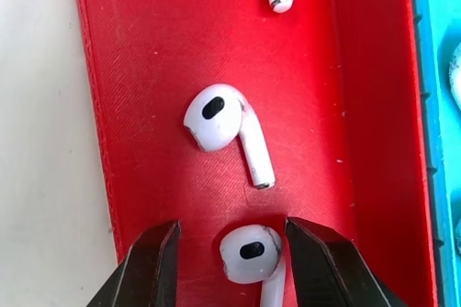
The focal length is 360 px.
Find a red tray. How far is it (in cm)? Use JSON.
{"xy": [324, 70], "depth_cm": 11.2}
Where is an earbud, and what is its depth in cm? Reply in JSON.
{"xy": [219, 115], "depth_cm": 9.7}
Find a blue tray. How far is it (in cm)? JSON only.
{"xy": [457, 3], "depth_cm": 11.9}
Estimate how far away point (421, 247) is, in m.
0.087
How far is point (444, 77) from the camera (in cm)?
11.7
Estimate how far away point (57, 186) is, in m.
0.106
